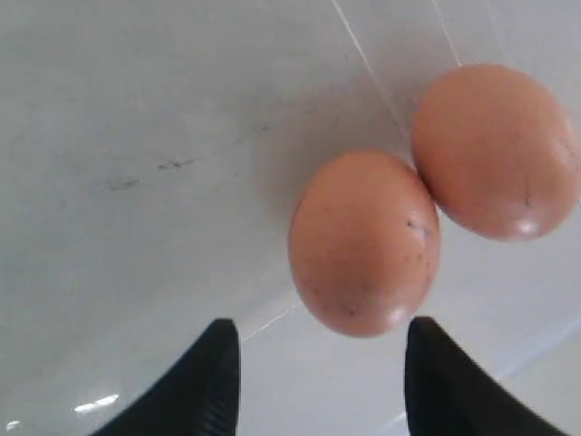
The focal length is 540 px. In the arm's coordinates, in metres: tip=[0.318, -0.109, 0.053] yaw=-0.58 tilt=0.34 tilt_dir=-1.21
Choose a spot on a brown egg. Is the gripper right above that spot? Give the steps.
Brown egg: at (499, 159)
Spot straight below the gripper: (291, 261)
Offset right in the picture ≈ 0.051 m
Offset up in the picture ≈ 0.031 m
Picture right, in the arm's axes = (cos(yaw), sin(yaw)) = (cos(-0.58), sin(-0.58)) = (0.836, -0.548)
Picture up, in the arm's axes = (-sin(yaw), cos(yaw)) = (0.548, 0.836)
Move = offset right · picture right + offset up · picture up = 0.051 · (0.836, -0.548) + 0.031 · (0.548, 0.836) = (0.060, -0.002) m
Goal = tip + move = (0.318, -0.109) + (0.060, -0.002) = (0.378, -0.111) m
Distance to move = √(0.060² + (-0.002)²) = 0.060 m
Lined up (within 0.02 m)? 0.060 ≥ 0.02, so no
